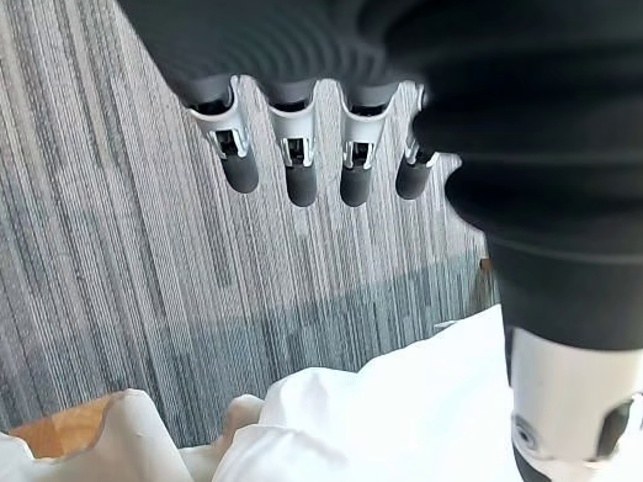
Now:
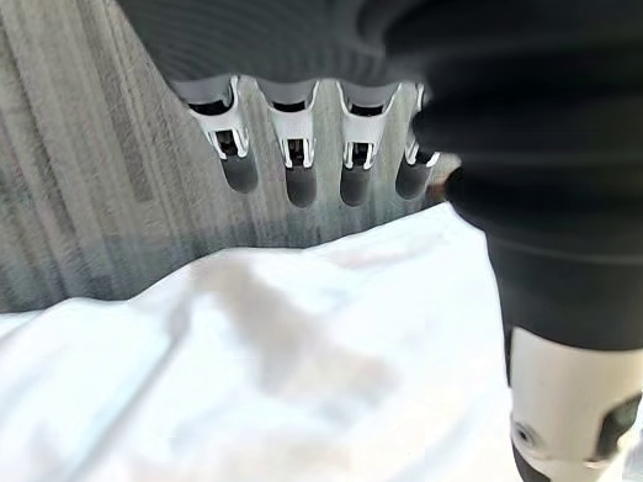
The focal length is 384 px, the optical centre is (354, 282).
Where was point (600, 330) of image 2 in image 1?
on the gripper
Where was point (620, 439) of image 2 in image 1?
on the gripper
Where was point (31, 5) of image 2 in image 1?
[152, 131]
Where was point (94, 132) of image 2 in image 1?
[191, 233]
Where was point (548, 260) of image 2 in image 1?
on the gripper
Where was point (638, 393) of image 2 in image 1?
on the gripper
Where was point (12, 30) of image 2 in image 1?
[136, 152]
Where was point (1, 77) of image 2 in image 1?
[123, 190]
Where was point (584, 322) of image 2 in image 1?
on the gripper
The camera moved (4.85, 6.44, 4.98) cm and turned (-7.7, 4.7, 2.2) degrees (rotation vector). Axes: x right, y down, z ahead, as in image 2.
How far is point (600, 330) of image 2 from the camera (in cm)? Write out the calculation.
Match in image 1: it moves with the camera, so can't triangulate
Estimated depth ≈ 6.0 cm
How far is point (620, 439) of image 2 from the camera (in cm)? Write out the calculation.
Match in image 1: it moves with the camera, so can't triangulate
Estimated depth ≈ 7.2 cm
